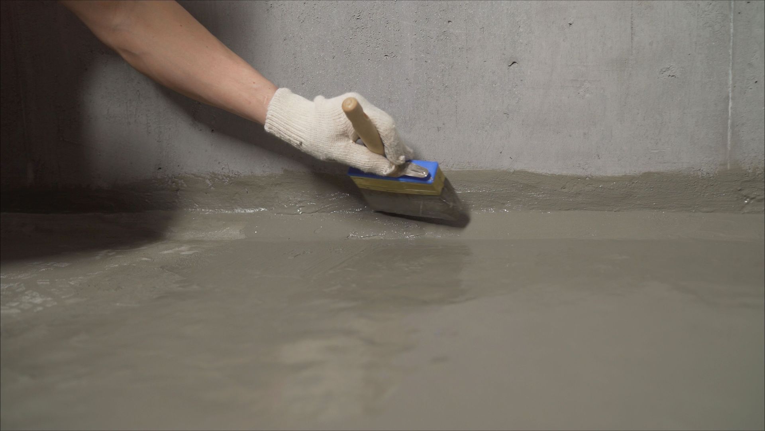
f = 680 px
The white knitted glove at 334,131 lies at roughly 77 cm from the camera.
